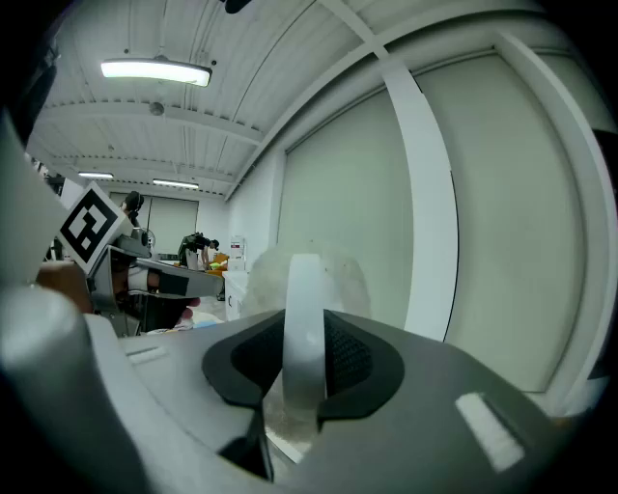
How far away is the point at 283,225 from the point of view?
185.4 centimetres

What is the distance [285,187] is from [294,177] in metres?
0.225

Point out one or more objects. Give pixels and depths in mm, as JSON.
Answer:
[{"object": "flat white handle", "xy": [302, 319], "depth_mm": 91}]

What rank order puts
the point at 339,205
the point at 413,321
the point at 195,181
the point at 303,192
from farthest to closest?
the point at 195,181 → the point at 303,192 → the point at 339,205 → the point at 413,321

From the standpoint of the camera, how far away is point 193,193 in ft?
10.527

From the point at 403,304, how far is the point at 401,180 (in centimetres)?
78.3

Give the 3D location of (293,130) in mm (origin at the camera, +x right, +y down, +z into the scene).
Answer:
(-182, -1364, 1484)

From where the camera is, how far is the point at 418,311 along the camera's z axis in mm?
588

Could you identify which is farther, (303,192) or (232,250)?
(232,250)

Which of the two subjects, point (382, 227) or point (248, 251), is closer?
point (382, 227)

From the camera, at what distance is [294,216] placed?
1669 mm

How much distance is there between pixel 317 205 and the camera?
1397mm

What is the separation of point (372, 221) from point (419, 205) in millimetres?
372

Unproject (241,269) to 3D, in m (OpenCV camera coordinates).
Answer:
(-1.173, 0.447, 2.428)

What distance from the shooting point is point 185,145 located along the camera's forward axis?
5.858 ft

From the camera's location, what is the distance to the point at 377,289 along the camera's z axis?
92.0cm

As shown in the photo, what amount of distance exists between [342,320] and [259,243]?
2105 millimetres

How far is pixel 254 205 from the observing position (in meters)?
2.270
